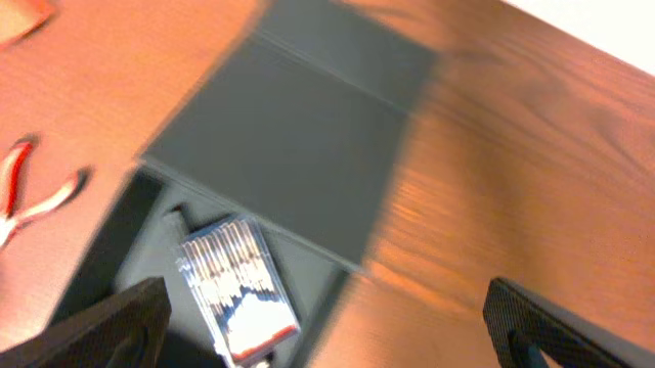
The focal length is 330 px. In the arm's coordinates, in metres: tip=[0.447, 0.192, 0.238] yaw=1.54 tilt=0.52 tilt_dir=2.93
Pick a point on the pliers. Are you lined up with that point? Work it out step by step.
Pliers: at (31, 214)
Going straight down, the gripper lands at: (303, 244)
Offset right in the picture ≈ -0.256 m
Offset up in the picture ≈ 0.020 m
Picture right, in the arm's axes = (cos(yaw), sin(yaw)) = (cos(1.54), sin(1.54)) = (0.031, 1.000)
Picture up, in the arm's axes = (-sin(yaw), cos(yaw)) = (-1.000, 0.031)
Move = offset right × picture right + offset up × picture up = -0.256 × (0.031, 1.000) + 0.020 × (-1.000, 0.031) = (-0.028, -0.255) m
Target = tip + move = (0.447, 0.192) + (-0.028, -0.255) = (0.419, -0.063) m
Length of the move = √((-0.028)² + (-0.255)²) = 0.257 m
Lined up (within 0.02 m)? 0.257 ≥ 0.02, so no
